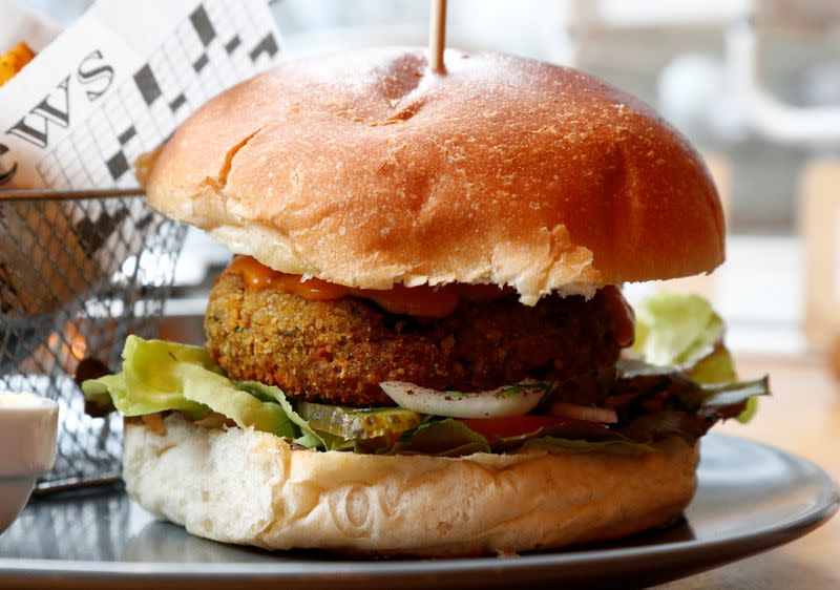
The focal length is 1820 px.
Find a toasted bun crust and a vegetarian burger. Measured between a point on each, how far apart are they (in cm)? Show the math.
Toasted bun crust: at (400, 494), depth: about 33.2 cm
Vegetarian burger: at (425, 311), depth: about 34.1 cm
Offset across the image: about 3.4 cm
Depth offset = 34.1 - 33.2 = 0.9 cm
Total distance = sqrt(offset across the image^2 + depth offset^2) = sqrt(3.4^2 + 0.9^2) = 3.5 cm
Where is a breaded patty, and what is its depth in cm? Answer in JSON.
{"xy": [400, 341], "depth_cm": 34.1}
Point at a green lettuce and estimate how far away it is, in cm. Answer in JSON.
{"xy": [185, 388], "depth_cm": 35.5}
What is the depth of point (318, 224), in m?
0.330
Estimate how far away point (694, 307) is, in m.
0.443
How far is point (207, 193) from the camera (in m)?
0.347
